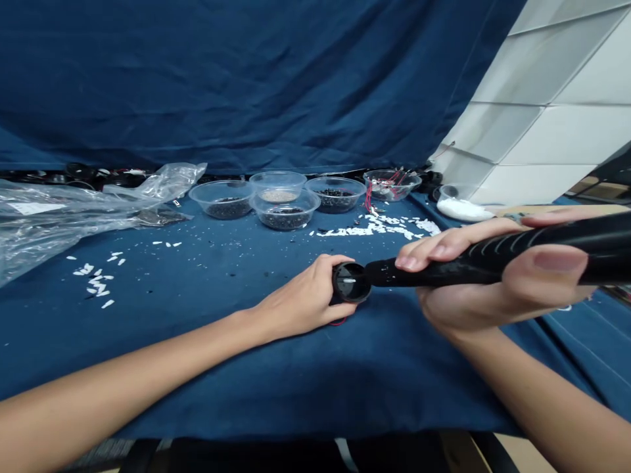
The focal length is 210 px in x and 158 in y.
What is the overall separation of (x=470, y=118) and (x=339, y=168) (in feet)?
1.048

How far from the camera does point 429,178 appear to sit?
0.622 meters

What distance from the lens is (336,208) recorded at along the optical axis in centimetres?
47.2

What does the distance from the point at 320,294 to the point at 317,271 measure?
31 millimetres

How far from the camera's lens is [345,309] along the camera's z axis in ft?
0.765

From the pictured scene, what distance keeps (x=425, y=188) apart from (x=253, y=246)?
51.0cm

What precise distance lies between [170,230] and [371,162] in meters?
0.545

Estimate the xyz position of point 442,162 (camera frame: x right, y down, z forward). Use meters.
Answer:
(0.354, -0.277, 0.619)

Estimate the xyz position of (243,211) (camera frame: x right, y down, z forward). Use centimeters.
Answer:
(-16.1, -7.5, 45.1)

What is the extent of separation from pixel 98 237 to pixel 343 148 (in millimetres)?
601

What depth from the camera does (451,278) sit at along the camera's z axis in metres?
0.147

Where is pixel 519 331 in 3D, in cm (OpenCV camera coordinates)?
(24.3, 15.1, 27.3)

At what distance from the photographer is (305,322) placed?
212 millimetres

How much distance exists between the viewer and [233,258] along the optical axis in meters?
0.336

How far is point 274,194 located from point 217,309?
0.396 metres

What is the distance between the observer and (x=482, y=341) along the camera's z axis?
0.159m

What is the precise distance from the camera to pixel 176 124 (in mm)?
447

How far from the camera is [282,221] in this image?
0.427 metres
